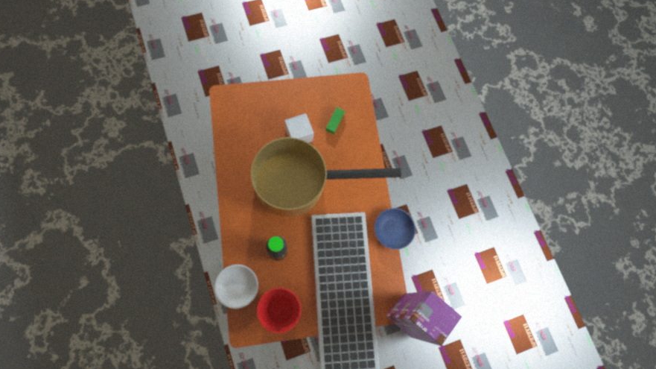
* **the box at x=424, y=317 depth value:** 80.6 centimeters
* **camera depth of the pot at x=298, y=176:** 107.7 centimeters
* **the bowl at x=236, y=286 depth estimate:** 99.7 centimeters
* **the block at x=299, y=128 depth:** 105.6 centimeters
